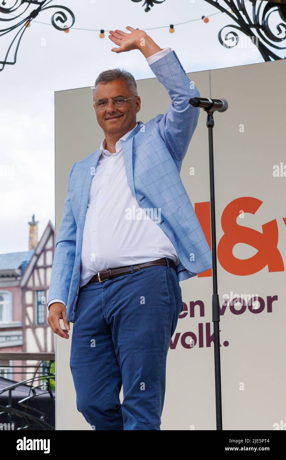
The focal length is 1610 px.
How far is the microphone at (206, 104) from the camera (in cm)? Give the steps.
Edges: (189, 103), (228, 105)
Physical size across the view ~ 14.0 cm
Apparent size = sqrt((228 - 189)**2 + (105 - 103)**2) = 39 px
Distance from the camera = focal length * physical size / apparent size = 1610 * 14.0 / 39 = 577.9 cm
